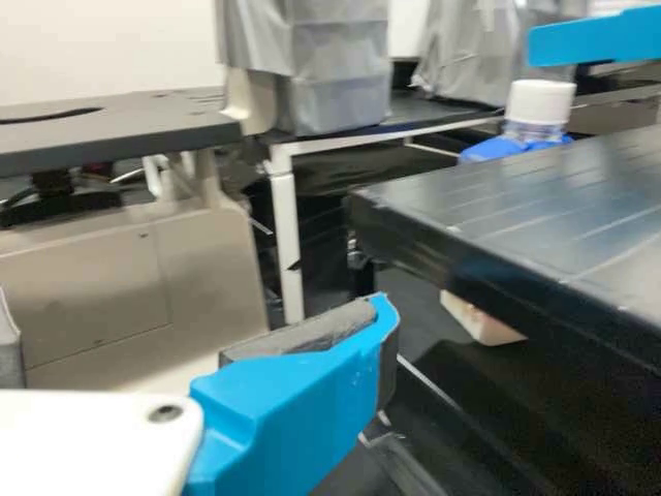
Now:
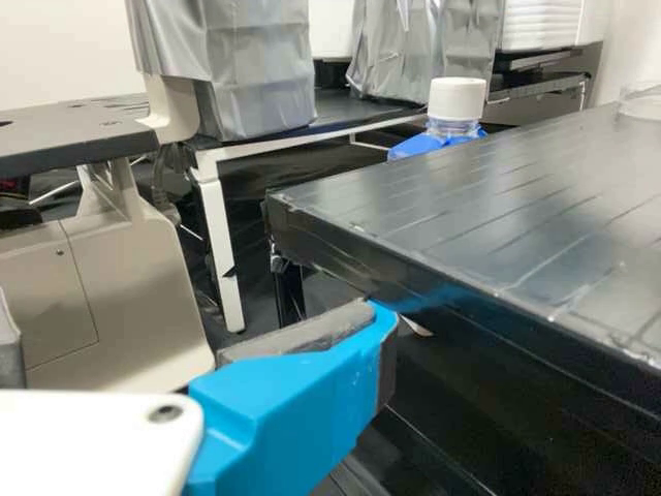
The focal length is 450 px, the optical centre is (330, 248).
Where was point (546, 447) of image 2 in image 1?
[621, 471]
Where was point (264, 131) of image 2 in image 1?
[338, 128]
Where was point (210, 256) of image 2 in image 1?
[275, 248]
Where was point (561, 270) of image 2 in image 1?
out of view
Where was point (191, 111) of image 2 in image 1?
[269, 105]
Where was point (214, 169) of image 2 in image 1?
[287, 163]
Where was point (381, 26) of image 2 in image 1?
[458, 26]
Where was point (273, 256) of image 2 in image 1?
[351, 252]
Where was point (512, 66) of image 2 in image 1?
[593, 71]
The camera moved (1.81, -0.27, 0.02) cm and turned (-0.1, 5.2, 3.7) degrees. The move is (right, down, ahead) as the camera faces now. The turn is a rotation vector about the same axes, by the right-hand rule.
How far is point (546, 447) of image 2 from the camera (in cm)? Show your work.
Same point in image 1: (621, 471)
Lens distortion: small
Without the rotation = (621, 471) rotated by (0.1, -5.2, -3.7) degrees = (579, 441)
Disparity in x = 579 - 546 = 33 px
Pixels from centre = 579 - 330 = 249 px
Depth = (focal length · move right - pixels from centre · move ahead) / disparity = (450 · 1.81 - 249 · 0.02) / 33 = (814.5 - 4.98) / 33 = 809.52 / 33 = 24.5 cm
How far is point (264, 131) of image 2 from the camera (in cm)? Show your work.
Same point in image 1: (338, 128)
Lens distortion: small
Without the rotation = (338, 128) rotated by (0.1, -5.2, -3.7) degrees = (289, 128)
Disparity in x = 289 - 264 = 25 px
Pixels from centre = 289 - 330 = -41 px
Depth = (focal length · move right - pixels from centre · move ahead) / disparity = (450 · 1.81 - (-41) · 0.02) / 25 = (814.5 - (-0.82)) / 25 = 815.32 / 25 = 32.6 cm
